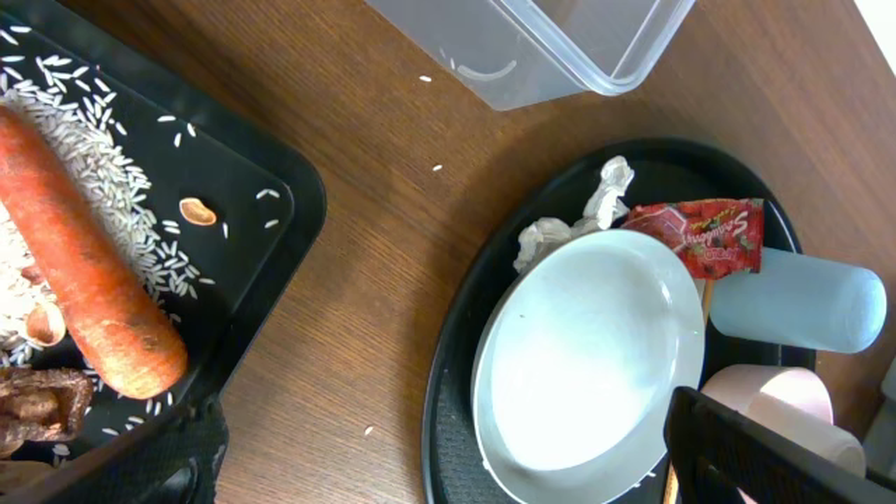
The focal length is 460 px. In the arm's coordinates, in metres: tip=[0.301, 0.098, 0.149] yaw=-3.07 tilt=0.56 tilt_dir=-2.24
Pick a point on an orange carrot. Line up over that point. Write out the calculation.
Orange carrot: at (91, 259)
Going straight down, the gripper lands at: (329, 300)
Gap right in the picture ≈ -0.097 m
Gap up in the picture ≈ 0.025 m
Picture right, in the arm's axes = (cos(yaw), sin(yaw)) = (cos(-3.07), sin(-3.07)) = (-0.997, -0.072)
Picture up, in the arm's axes = (-sin(yaw), cos(yaw)) = (0.072, -0.997)
Move = gap right * picture right + gap up * picture up = -0.097 * (-0.997, -0.072) + 0.025 * (0.072, -0.997) = (0.099, -0.018) m
Target = tip + move = (0.301, 0.098) + (0.099, -0.018) = (0.400, 0.080) m
Length of the move = sqrt(0.099^2 + (-0.018)^2) = 0.101 m
Lined up before the move (within 0.02 m)? 0.101 >= 0.02, so no
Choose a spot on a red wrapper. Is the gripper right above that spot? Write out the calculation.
Red wrapper: at (704, 234)
Going straight down, the gripper lands at: (329, 300)
Gap right in the picture ≈ 0.258 m
Gap up in the picture ≈ 0.037 m
Picture right, in the arm's axes = (cos(yaw), sin(yaw)) = (cos(-3.07), sin(-3.07)) = (-0.997, -0.072)
Picture up, in the arm's axes = (-sin(yaw), cos(yaw)) = (0.072, -0.997)
Move = gap right * picture right + gap up * picture up = 0.258 * (-0.997, -0.072) + 0.037 * (0.072, -0.997) = (-0.255, -0.055) m
Target = tip + move = (0.301, 0.098) + (-0.255, -0.055) = (0.046, 0.043) m
Length of the move = sqrt((-0.255)^2 + (-0.055)^2) = 0.261 m
Lined up (within 0.02 m)? 0.261 >= 0.02, so no
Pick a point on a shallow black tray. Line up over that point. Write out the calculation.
Shallow black tray: at (255, 263)
Going straight down, the gripper lands at: (329, 300)
Gap right in the picture ≈ -0.037 m
Gap up in the picture ≈ 0.021 m
Picture right, in the arm's axes = (cos(yaw), sin(yaw)) = (cos(-3.07), sin(-3.07)) = (-0.997, -0.072)
Picture up, in the arm's axes = (-sin(yaw), cos(yaw)) = (0.072, -0.997)
Move = gap right * picture right + gap up * picture up = -0.037 * (-0.997, -0.072) + 0.021 * (0.072, -0.997) = (0.038, -0.018) m
Target = tip + move = (0.301, 0.098) + (0.038, -0.018) = (0.339, 0.080) m
Length of the move = sqrt(0.038^2 + (-0.018)^2) = 0.042 m
Lined up before the move (within 0.02 m)? 0.042 >= 0.02, so no
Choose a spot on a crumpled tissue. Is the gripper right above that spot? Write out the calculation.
Crumpled tissue: at (605, 205)
Going straight down, the gripper lands at: (329, 300)
Gap right in the picture ≈ 0.158 m
Gap up in the picture ≈ 0.054 m
Picture right, in the arm's axes = (cos(yaw), sin(yaw)) = (cos(-3.07), sin(-3.07)) = (-0.997, -0.072)
Picture up, in the arm's axes = (-sin(yaw), cos(yaw)) = (0.072, -0.997)
Move = gap right * picture right + gap up * picture up = 0.158 * (-0.997, -0.072) + 0.054 * (0.072, -0.997) = (-0.154, -0.065) m
Target = tip + move = (0.301, 0.098) + (-0.154, -0.065) = (0.147, 0.033) m
Length of the move = sqrt((-0.154)^2 + (-0.065)^2) = 0.167 m
Lined up (within 0.02 m)? 0.167 >= 0.02, so no
